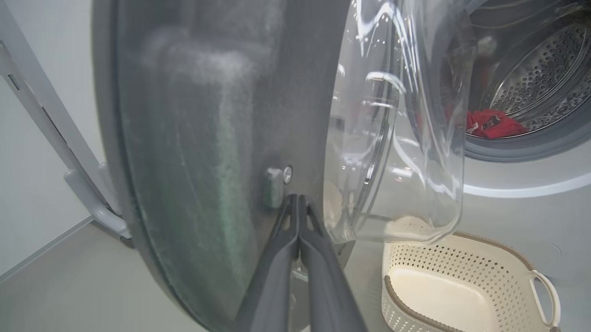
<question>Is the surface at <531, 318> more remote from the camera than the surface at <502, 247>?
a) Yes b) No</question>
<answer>b)</answer>
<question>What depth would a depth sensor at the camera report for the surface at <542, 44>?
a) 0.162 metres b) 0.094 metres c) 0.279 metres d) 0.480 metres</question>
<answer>d)</answer>
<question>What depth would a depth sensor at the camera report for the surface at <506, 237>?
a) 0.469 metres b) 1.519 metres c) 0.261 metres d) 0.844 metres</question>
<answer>a)</answer>
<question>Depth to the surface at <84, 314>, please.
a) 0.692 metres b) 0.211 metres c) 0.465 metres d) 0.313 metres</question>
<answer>c)</answer>
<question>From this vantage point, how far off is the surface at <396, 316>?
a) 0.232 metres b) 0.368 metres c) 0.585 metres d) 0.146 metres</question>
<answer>b)</answer>
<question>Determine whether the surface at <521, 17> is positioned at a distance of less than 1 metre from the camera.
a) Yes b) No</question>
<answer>a)</answer>
